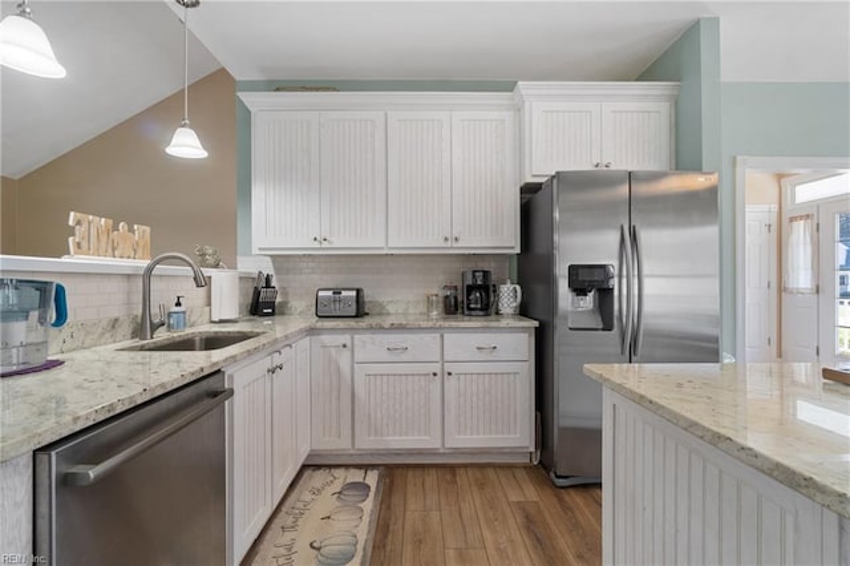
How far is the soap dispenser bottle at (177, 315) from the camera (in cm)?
197.0
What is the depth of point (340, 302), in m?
2.797
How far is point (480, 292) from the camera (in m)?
2.871
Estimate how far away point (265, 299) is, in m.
2.818
